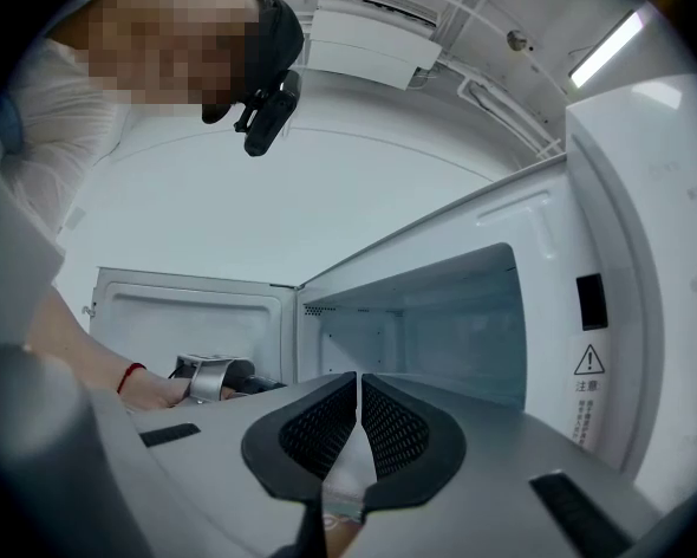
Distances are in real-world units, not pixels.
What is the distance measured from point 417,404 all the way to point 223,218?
38.40 inches

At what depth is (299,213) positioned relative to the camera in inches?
31.87

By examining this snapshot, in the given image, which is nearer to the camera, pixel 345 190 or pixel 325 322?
pixel 325 322

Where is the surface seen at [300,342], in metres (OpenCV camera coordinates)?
(-0.077, 0.101, 0.273)

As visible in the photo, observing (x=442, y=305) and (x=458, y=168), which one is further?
(x=458, y=168)

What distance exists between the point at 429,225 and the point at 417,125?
183.1 cm

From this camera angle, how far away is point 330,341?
12.74 inches

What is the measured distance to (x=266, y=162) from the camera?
0.850m

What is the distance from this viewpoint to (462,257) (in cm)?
9.2

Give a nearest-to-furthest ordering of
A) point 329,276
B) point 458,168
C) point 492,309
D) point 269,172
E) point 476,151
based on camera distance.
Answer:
point 329,276 < point 492,309 < point 269,172 < point 458,168 < point 476,151

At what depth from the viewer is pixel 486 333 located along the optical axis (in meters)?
0.264

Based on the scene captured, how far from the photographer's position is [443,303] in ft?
1.084

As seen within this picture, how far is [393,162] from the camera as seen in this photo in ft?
3.368

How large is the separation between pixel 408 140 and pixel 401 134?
0.077m

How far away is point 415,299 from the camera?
0.341 meters

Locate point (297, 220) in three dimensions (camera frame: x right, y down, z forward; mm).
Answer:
(-239, -271, 798)

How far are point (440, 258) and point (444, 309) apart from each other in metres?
0.291

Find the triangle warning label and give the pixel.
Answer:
(588, 390)
